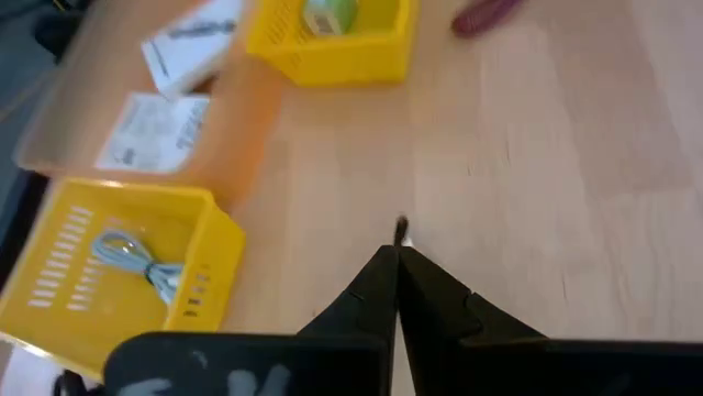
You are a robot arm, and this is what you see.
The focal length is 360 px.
Operator: Can you tell me whether pixel [96, 163] or pixel [261, 26] is closer to the camera?
a. pixel [96, 163]
b. pixel [261, 26]
Robot: b.
Operator: Can you tell me whether pixel [310, 23] or pixel [212, 105] is closer to the camera?
a. pixel [212, 105]
b. pixel [310, 23]
Robot: a.
Operator: Can you tell me whether pixel [225, 87] or pixel [512, 266] is closer to the camera?
a. pixel [225, 87]
b. pixel [512, 266]
Robot: b.
